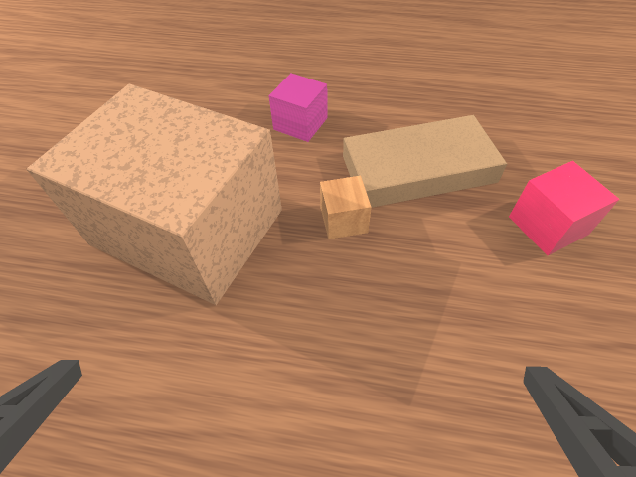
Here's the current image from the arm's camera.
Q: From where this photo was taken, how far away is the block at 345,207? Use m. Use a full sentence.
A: The depth of the block at 345,207 is 0.290 m.
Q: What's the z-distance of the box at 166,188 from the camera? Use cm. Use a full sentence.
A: Measured from the camera, the box at 166,188 is 23.5 cm away.
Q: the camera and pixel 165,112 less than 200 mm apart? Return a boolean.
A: False
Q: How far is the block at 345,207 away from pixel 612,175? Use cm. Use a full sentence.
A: Going straight from the block at 345,207 to pixel 612,175 covers 22.6 cm.
